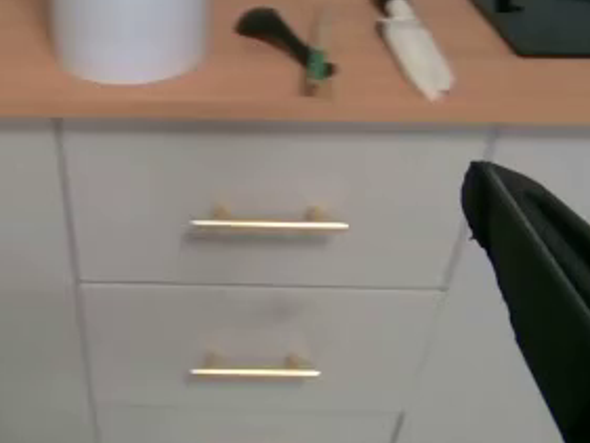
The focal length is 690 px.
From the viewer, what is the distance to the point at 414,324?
28.42 inches

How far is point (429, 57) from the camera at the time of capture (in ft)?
1.915

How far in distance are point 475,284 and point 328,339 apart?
0.149 meters

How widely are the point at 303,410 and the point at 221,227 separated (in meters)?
0.294

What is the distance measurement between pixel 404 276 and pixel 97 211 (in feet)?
0.956

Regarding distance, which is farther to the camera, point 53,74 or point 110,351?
point 110,351

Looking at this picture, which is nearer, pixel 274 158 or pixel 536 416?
pixel 274 158

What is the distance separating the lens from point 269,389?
764mm

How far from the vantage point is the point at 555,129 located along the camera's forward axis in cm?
58.6

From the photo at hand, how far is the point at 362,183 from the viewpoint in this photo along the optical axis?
1.968 feet

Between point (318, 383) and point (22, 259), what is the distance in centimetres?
34.4

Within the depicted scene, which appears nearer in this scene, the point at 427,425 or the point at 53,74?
the point at 53,74

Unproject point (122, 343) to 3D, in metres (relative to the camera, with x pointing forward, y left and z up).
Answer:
(0.696, 0.178, -0.125)

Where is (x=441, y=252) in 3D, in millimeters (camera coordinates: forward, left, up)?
(664, -127, -28)

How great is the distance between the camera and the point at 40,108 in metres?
0.495

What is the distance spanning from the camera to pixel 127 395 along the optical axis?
752mm

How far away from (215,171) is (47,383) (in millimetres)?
341

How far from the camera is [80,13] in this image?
0.487 meters

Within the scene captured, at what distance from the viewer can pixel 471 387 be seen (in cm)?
80.0

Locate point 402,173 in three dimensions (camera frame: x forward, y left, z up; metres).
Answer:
(0.597, -0.084, 0.041)

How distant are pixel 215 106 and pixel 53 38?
0.480ft
